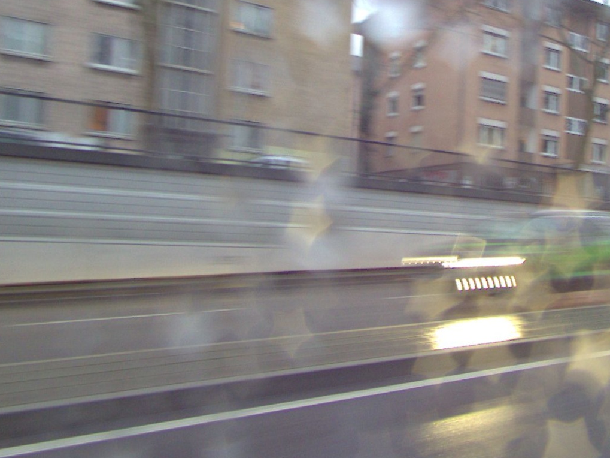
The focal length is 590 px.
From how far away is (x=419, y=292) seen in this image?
16301 millimetres

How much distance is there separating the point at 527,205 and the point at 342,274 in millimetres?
7075

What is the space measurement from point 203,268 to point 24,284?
12.0 feet

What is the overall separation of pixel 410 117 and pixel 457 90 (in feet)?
15.7

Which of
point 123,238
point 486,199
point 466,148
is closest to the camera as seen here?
point 123,238

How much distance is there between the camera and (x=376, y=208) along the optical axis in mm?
15712

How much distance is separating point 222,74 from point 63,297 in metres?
17.6

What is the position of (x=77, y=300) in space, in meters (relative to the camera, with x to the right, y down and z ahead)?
(-4.63, 1.39, 12.56)

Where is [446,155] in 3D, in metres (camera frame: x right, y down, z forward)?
(8.69, -4.31, 35.39)

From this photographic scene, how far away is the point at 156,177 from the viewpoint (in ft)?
43.4

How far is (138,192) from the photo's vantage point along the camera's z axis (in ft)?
42.8

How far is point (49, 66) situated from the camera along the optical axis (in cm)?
2488

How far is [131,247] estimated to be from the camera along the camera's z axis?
13.0 m

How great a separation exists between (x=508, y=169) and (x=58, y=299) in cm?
2983

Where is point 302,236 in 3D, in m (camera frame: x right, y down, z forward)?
(-0.05, 0.17, 14.75)

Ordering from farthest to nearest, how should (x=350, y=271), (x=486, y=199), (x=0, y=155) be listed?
(x=486, y=199) → (x=350, y=271) → (x=0, y=155)

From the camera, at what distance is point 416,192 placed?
16294 millimetres

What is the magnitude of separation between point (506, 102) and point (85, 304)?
2998 cm

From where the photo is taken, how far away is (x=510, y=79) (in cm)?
3569

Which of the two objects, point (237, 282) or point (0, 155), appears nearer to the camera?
point (0, 155)

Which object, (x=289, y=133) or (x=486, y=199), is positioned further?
(x=289, y=133)

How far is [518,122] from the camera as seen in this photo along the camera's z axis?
37.4m
